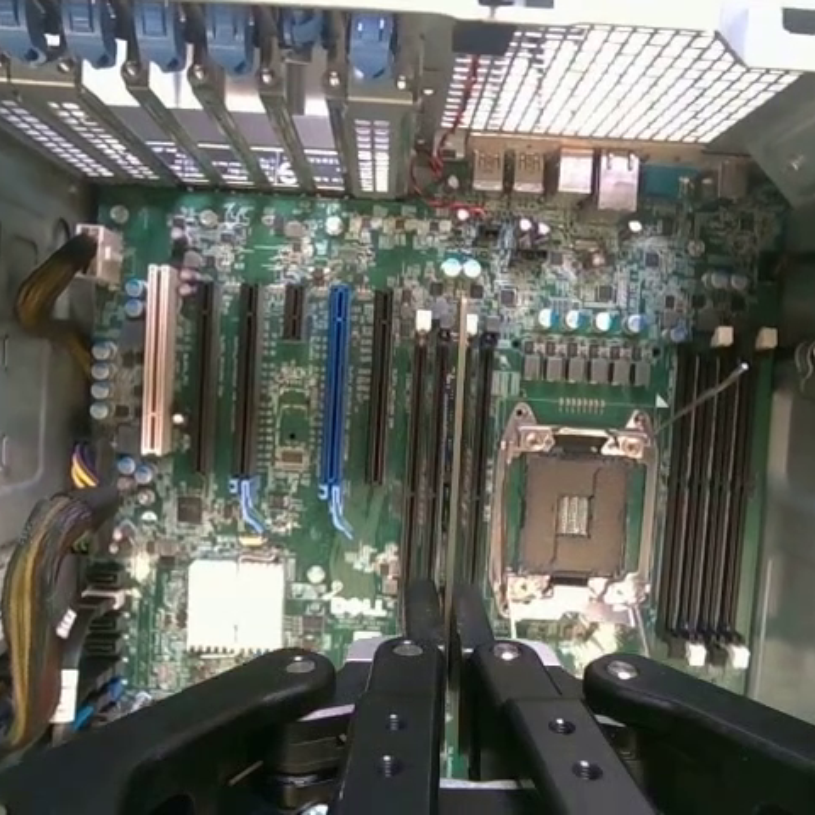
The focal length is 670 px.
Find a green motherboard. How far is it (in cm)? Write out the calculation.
Position in the image: (364, 343)
Opposite edges: (102, 444), (670, 419)
Span in the image = sqrt((670 - 102)^2 + (444 - 419)^2) = 569 px
True span: about 26.4 cm
Distance = focal length * true span / span in the image = 670 * 26.4 / 569 = 31.1 cm
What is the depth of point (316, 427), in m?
0.31
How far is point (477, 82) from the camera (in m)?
0.23
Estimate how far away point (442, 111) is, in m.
0.25
